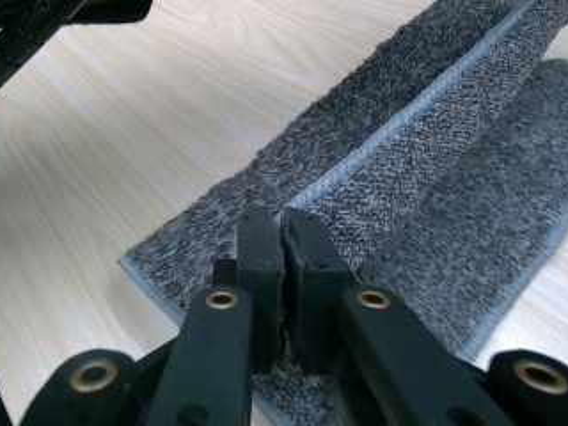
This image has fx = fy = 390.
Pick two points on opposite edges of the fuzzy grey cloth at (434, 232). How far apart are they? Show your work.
Real size: about 14.9 cm
Edges: (324, 98), (501, 314)
Apparent size = sqrt((501 - 324)^2 + (314 - 98)^2) = 279 px
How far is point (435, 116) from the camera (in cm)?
17.2
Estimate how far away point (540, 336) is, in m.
0.153
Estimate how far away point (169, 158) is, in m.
0.226
